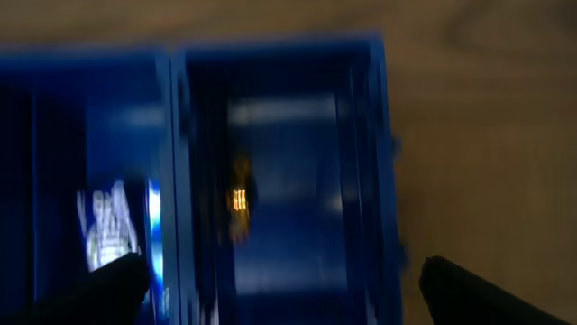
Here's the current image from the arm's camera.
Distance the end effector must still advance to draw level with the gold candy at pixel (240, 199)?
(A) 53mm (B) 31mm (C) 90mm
C
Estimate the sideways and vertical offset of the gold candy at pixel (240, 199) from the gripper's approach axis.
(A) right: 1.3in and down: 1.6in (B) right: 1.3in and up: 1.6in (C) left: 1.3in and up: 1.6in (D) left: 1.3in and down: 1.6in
D
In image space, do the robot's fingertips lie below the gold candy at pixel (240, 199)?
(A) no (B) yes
B
